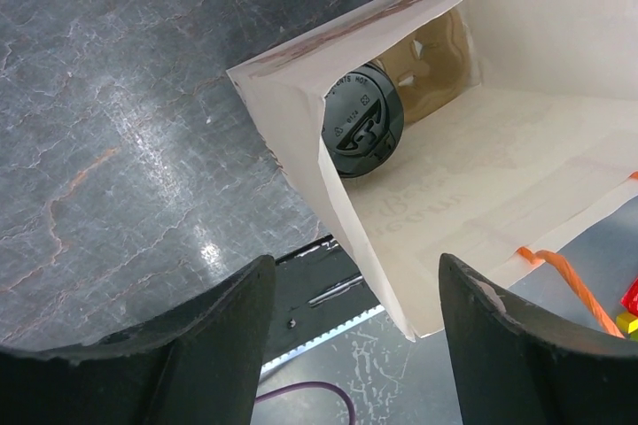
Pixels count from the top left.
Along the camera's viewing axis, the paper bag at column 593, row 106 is 252 millimetres out.
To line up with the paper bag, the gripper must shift right.
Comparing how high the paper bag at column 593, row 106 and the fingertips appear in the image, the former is higher.
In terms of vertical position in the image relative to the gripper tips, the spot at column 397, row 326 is further down.
